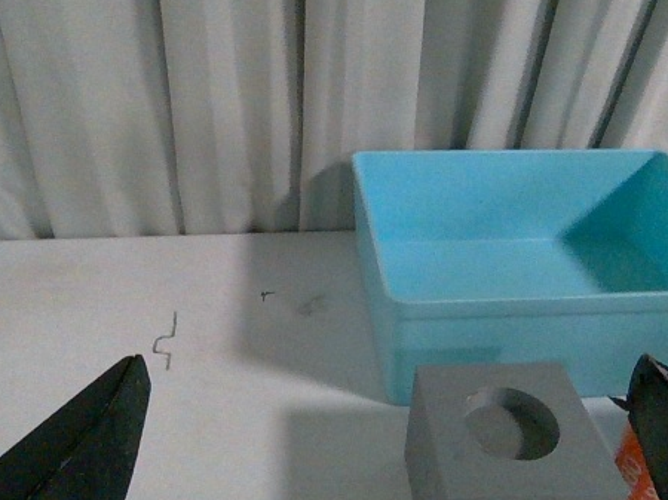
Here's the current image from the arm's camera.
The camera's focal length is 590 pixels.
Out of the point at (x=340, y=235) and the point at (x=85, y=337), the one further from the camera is the point at (x=340, y=235).
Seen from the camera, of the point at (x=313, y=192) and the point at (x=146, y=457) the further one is the point at (x=313, y=192).
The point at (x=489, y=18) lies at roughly 54.1cm from the camera.
